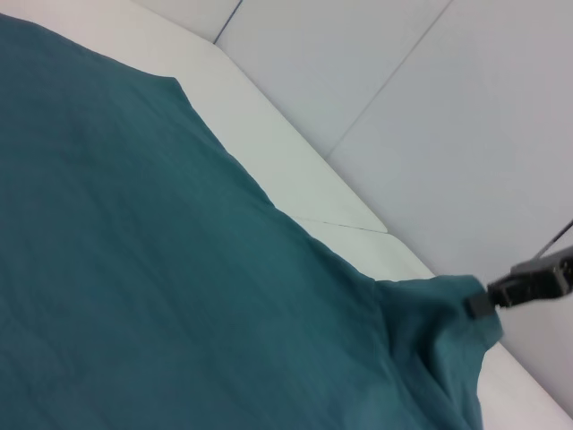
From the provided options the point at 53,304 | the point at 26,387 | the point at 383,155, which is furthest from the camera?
the point at 383,155

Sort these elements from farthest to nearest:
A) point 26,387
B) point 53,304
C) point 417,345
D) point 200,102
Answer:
point 200,102 > point 417,345 > point 53,304 > point 26,387

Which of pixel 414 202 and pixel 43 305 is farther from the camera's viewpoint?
pixel 414 202

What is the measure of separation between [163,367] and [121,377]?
0.104 feet

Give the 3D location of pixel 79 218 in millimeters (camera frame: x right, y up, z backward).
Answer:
(-142, 0, -387)

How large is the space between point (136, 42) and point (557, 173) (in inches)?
24.85

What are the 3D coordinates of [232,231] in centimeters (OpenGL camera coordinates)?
(-4.6, -1.2, -52.4)

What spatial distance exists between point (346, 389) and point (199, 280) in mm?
146

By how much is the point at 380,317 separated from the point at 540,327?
14.09 inches

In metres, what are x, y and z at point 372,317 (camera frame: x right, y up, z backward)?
(0.093, -0.100, -0.551)

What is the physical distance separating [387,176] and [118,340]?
0.686 m

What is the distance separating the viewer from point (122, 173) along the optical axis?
1.560ft

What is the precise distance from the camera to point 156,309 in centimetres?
36.3

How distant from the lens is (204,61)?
0.976 m

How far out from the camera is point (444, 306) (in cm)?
53.1

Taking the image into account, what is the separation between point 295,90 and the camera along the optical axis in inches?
41.22

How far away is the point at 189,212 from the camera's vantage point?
1.631 feet

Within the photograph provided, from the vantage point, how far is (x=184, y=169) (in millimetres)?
565

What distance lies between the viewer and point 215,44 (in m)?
1.149

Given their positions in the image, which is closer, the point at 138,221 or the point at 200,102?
the point at 138,221

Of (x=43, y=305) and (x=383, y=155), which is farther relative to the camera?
(x=383, y=155)

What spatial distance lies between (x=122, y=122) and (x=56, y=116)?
0.085m

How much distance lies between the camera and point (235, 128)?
0.790 metres
